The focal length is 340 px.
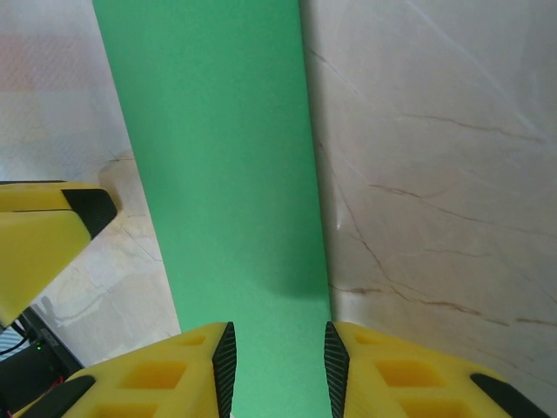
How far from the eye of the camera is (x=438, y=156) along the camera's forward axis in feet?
0.228

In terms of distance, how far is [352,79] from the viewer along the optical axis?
0.076 meters

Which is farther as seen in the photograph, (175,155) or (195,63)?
(175,155)

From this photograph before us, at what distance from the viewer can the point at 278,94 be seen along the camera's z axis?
0.089 metres

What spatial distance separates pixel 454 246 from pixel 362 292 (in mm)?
29

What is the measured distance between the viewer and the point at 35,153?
0.777 feet

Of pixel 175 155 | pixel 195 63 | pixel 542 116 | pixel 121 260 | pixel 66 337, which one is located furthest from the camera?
pixel 66 337

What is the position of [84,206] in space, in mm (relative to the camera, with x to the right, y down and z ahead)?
(-93, -2, 167)

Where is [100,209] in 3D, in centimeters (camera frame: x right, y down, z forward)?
(-8.7, 0.0, 17.0)

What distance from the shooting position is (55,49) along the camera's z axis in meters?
0.164

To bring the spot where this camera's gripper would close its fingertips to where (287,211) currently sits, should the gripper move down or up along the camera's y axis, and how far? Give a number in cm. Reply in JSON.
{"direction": "up", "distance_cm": 3.5}

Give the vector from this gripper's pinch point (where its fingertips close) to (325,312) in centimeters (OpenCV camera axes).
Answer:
(1.4, -0.4, 1.2)

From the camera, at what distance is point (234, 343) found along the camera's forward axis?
96mm

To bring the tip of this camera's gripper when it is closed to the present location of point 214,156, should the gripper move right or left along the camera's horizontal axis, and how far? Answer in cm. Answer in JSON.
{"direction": "left", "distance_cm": 2.1}

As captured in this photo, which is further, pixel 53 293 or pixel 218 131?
pixel 53 293

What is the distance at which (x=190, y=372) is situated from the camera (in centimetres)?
6.4

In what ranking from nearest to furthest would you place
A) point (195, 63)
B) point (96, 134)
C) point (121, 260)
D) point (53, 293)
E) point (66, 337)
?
point (195, 63) → point (96, 134) → point (121, 260) → point (53, 293) → point (66, 337)

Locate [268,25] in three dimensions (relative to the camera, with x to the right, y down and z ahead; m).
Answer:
(-0.001, -0.045, 0.083)

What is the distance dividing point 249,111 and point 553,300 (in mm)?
82

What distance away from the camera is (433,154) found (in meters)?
0.070

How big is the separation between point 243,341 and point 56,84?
16.0 centimetres

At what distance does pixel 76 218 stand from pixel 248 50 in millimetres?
93

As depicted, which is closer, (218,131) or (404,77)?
(404,77)

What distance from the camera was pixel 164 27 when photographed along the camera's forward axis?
10.8 cm

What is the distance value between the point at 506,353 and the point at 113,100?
0.159m

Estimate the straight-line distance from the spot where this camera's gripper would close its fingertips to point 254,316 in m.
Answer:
0.038

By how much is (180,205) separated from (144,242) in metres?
0.047
